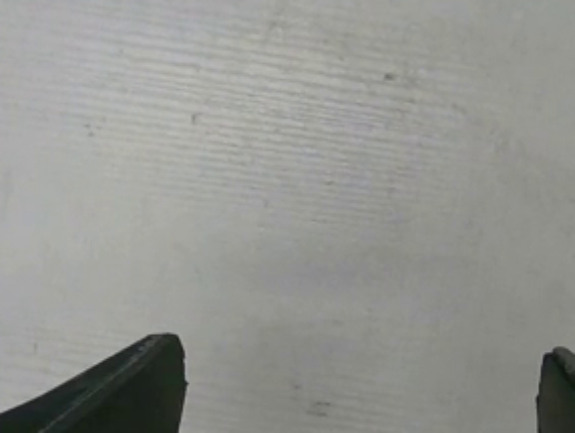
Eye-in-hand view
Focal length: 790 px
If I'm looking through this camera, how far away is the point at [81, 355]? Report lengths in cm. approximately 30.6 cm
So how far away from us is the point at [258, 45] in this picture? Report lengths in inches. approximately 12.0 in
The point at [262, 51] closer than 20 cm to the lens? no
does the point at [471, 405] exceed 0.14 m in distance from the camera yes
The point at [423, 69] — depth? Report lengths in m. approximately 0.305 m
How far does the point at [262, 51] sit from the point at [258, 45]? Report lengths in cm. approximately 0.3 cm
